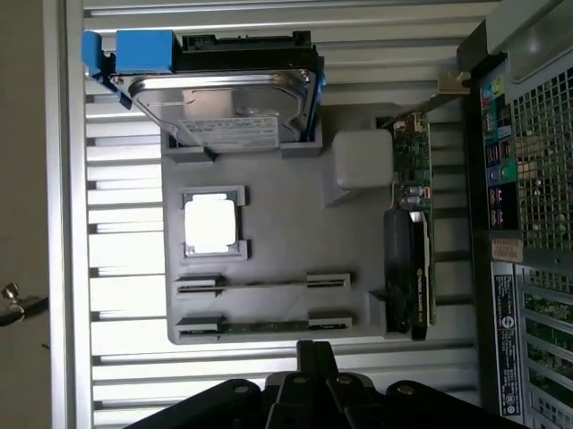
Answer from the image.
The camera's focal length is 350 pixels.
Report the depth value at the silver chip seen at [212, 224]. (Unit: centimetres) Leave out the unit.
29.9
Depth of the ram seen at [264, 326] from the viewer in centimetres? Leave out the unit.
30.1
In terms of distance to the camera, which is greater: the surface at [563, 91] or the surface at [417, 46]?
surface at [417, 46]
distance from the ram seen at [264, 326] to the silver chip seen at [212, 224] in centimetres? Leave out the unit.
9.8
